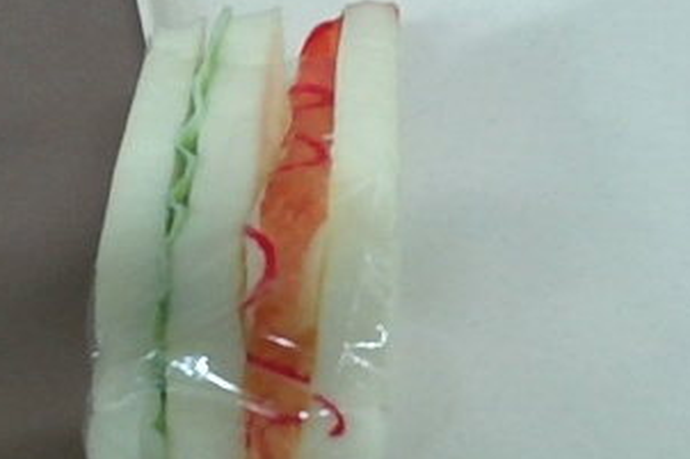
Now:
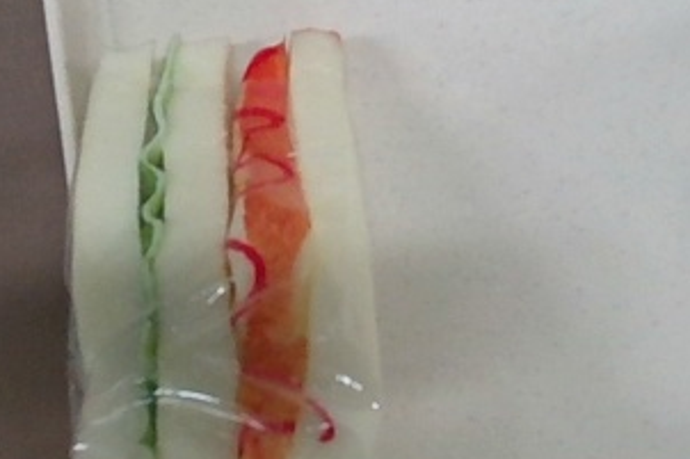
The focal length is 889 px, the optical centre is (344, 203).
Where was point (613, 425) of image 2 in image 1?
[620, 235]
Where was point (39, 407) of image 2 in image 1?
hidden
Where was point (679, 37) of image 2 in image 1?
out of view
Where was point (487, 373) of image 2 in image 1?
[513, 200]
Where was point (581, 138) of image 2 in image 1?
out of view
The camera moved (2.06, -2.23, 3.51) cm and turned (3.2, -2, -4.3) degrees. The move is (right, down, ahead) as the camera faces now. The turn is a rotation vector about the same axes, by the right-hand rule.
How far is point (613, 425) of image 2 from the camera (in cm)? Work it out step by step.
In image 1: (620, 235)
Lens distortion: small
With the camera's turn undone = (620, 235) rotated by (-3.2, 2, 4.3) degrees = (651, 308)
Shift in y = 308 - 425 = -117 px
Pixels from centre = 308 - 203 = 105 px
Depth = (focal length * move down - pixels from centre * move ahead) / shift = (889 * (-2.23) - 105 * 3.51) / (-117) = (-1982.47 - 368.55) / (-117) = -2351.02 / (-117) = 20.1 cm
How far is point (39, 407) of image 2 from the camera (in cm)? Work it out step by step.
In image 1: hidden, so can't triangulate
Estimated depth ~ 20.9 cm
